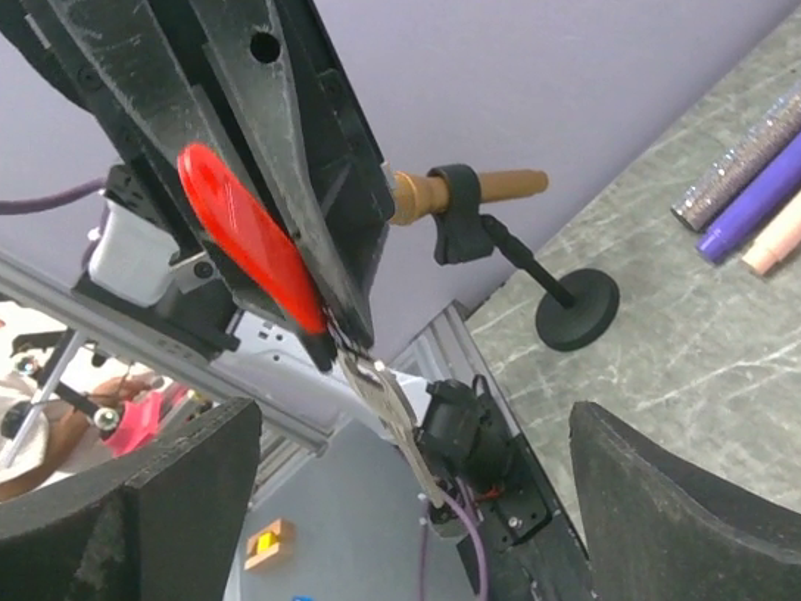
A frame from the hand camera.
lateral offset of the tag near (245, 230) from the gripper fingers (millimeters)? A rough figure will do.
30 mm left
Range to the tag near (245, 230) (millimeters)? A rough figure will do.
119 mm
